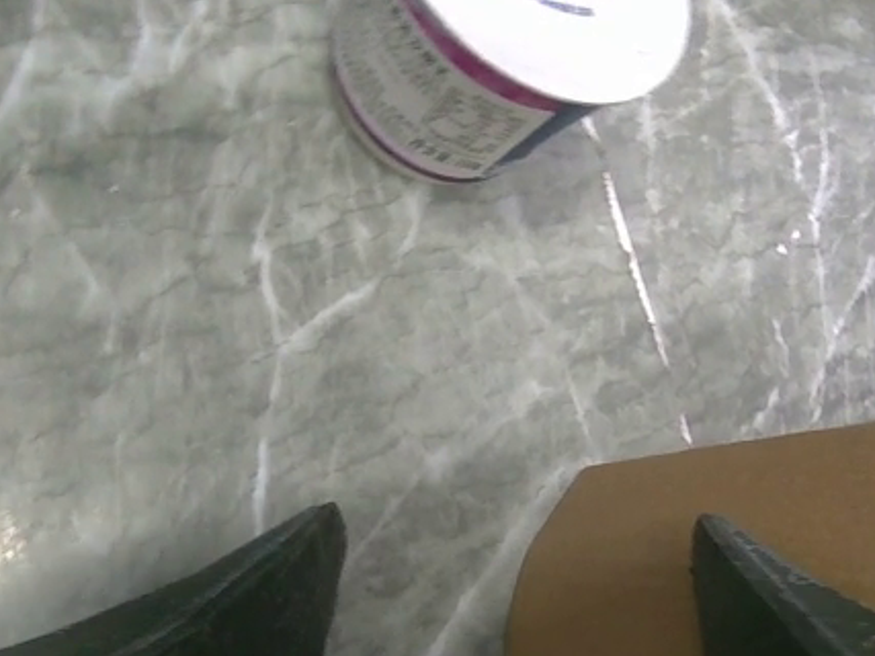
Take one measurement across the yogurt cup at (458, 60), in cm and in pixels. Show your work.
True size ≈ 7.9 cm
Edges: (332, 60), (679, 60)
Size in pixels = 679 − 332 = 347 px
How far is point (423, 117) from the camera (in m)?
0.175
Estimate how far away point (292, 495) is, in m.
0.178
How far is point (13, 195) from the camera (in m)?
0.160
